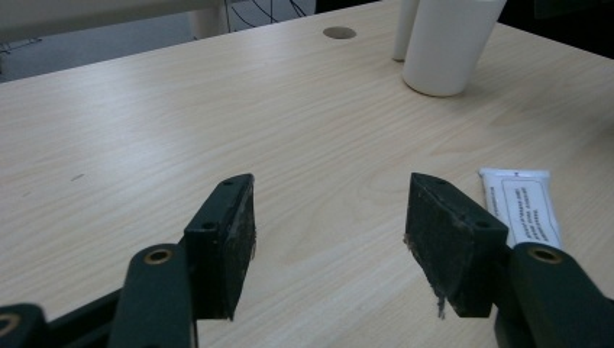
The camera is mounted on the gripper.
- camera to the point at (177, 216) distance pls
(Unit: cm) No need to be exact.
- Estimated at 22 cm.
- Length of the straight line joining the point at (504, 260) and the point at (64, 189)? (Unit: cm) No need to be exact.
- roughly 28 cm
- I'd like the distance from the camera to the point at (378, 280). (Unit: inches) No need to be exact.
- It's 7 in away.
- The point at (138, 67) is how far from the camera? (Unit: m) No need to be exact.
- The camera is 0.37 m from the point at (138, 67).
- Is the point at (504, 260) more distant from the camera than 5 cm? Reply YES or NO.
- YES
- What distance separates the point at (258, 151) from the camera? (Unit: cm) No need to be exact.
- Somewhere near 27 cm.
